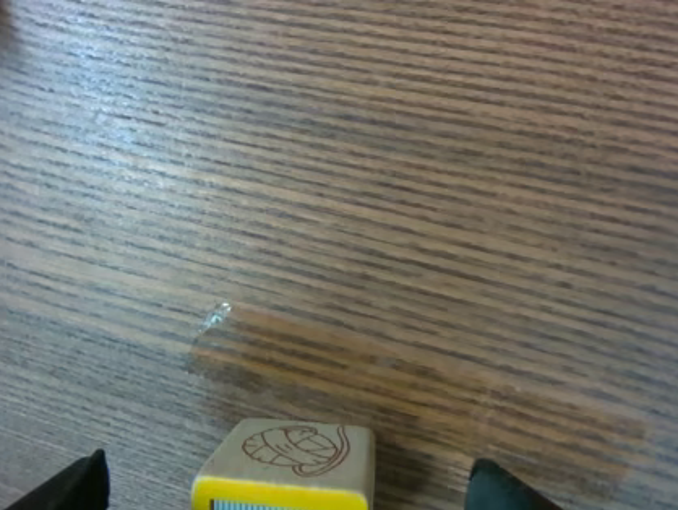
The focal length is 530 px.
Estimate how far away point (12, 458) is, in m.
0.129
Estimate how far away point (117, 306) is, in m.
0.119
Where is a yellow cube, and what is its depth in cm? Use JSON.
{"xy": [283, 492], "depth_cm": 8.2}
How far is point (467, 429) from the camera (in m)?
0.107
